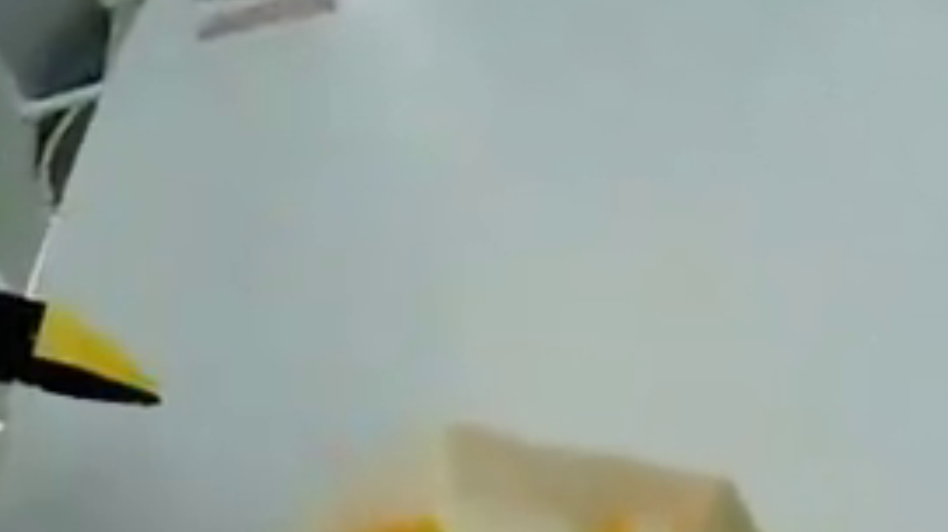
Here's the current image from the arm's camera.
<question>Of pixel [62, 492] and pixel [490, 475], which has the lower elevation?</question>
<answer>Pixel [62, 492]</answer>
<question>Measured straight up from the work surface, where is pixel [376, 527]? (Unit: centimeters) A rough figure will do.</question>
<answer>2 centimeters</answer>
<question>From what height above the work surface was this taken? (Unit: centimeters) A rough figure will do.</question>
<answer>26 centimeters</answer>
